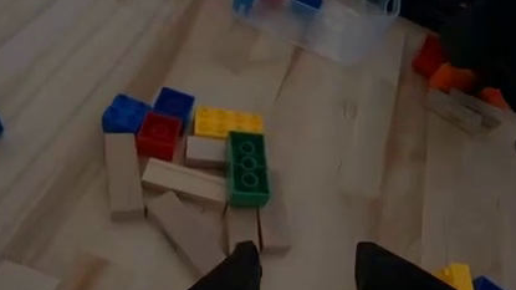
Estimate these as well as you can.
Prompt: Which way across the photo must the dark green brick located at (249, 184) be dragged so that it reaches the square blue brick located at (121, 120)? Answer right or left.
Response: left

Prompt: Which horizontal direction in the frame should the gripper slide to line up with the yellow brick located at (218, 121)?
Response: left

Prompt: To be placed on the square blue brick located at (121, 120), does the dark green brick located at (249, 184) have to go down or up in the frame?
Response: up

